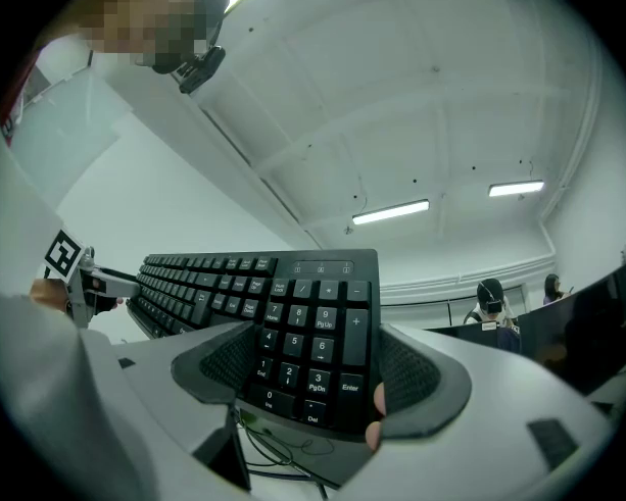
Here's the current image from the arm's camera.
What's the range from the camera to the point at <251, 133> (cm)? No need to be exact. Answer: 197 centimetres.
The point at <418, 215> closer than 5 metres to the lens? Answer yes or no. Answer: Yes.
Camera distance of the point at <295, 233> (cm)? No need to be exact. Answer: 329 centimetres.
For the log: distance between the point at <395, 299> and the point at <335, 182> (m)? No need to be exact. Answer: 2.57 metres.
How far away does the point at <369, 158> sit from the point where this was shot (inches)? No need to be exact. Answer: 81 inches.
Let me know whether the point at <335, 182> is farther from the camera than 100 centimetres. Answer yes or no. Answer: Yes.
